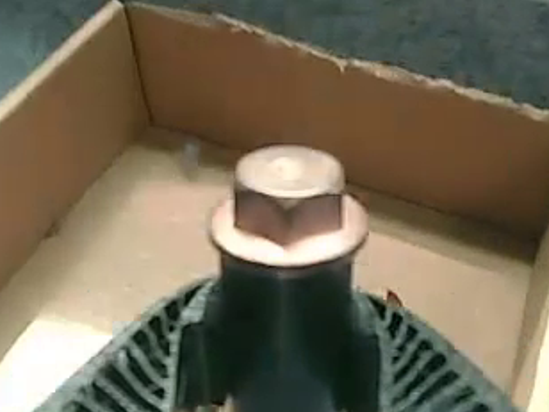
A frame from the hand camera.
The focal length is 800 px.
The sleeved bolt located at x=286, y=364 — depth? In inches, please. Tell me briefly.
In this image, the depth of the sleeved bolt located at x=286, y=364 is roughly 4.3 in.
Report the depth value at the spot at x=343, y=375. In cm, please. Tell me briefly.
The depth of the spot at x=343, y=375 is 11.6 cm.
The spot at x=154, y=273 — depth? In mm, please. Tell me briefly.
Along the camera's viewing axis, the spot at x=154, y=273 is 241 mm out.
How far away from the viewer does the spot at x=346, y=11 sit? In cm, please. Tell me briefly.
Seen from the camera, the spot at x=346, y=11 lies at a depth of 33.7 cm.
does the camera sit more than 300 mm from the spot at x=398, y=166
no
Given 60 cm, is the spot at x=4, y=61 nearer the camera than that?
yes
